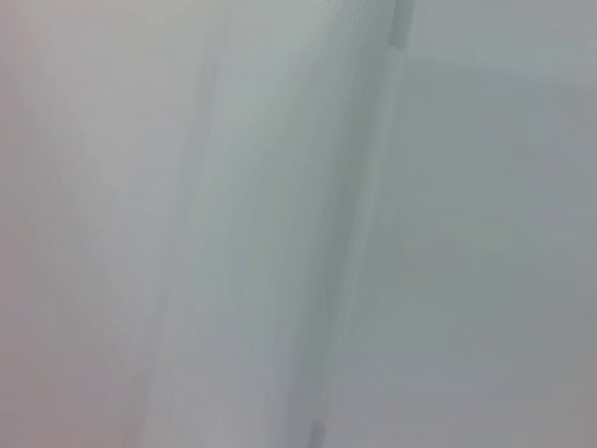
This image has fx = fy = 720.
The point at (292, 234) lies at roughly 643 mm from the camera.
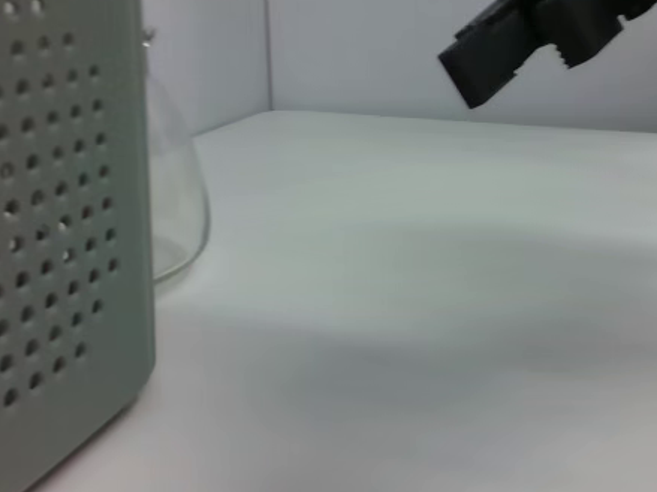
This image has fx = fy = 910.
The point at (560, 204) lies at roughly 526 mm from the camera.
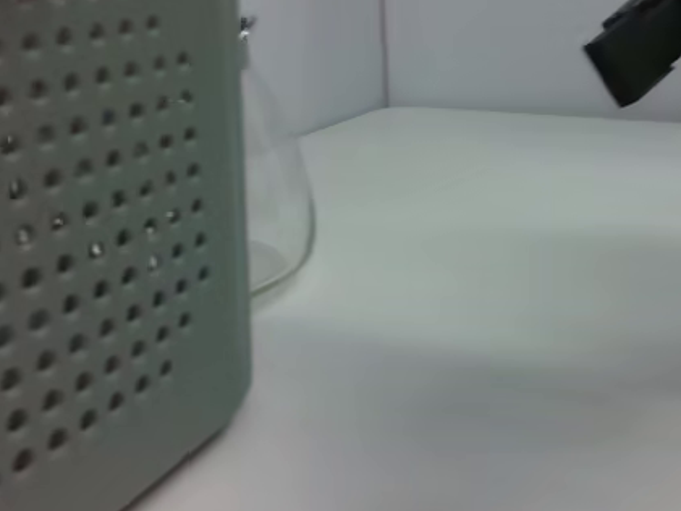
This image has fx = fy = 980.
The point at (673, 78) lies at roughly 715 mm from the camera.
